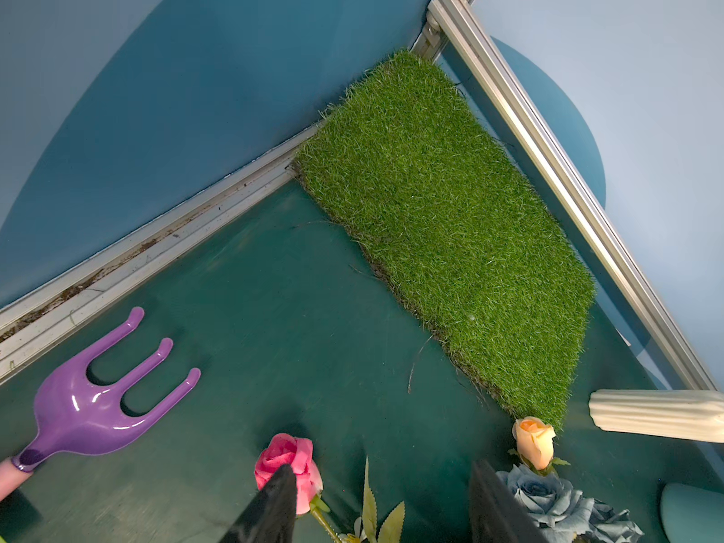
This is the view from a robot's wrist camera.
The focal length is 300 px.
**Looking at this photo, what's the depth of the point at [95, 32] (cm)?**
16.4

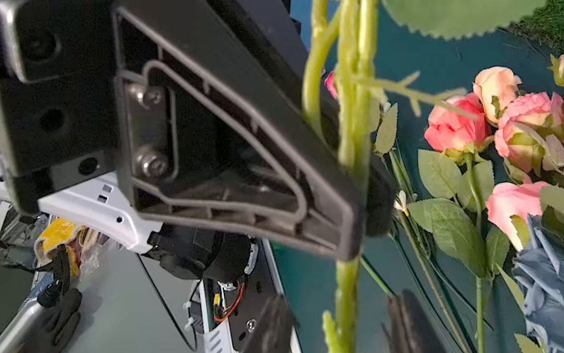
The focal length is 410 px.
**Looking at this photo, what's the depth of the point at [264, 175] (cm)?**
11.5

